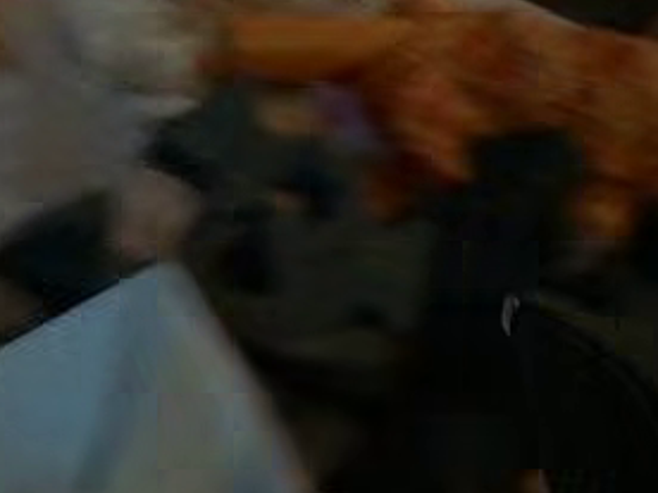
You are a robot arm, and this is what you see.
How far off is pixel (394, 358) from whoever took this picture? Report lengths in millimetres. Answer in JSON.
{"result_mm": 261}
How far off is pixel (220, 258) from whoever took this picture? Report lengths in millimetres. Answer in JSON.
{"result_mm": 259}
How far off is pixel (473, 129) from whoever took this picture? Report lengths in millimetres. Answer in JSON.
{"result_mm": 380}
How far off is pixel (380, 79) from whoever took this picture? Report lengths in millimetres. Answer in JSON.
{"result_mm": 418}
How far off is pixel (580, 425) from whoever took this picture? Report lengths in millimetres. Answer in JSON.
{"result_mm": 98}
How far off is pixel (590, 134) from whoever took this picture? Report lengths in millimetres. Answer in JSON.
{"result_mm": 371}
